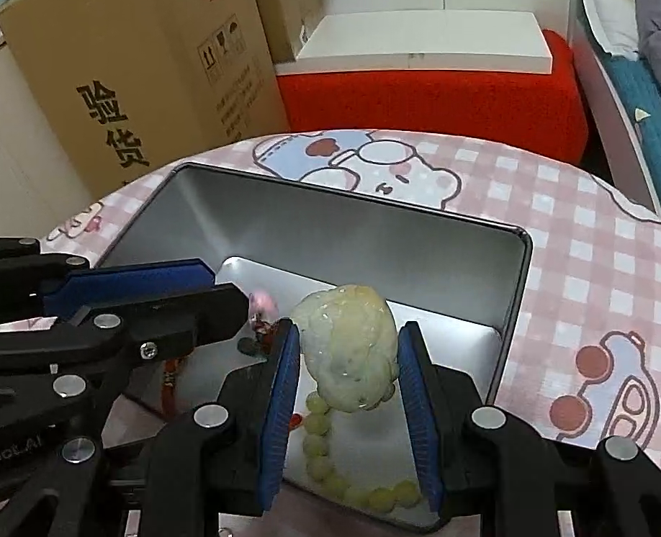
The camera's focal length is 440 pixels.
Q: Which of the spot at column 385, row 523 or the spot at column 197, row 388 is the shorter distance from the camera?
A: The spot at column 385, row 523.
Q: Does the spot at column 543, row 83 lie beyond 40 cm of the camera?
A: Yep.
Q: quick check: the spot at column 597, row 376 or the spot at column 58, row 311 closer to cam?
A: The spot at column 58, row 311.
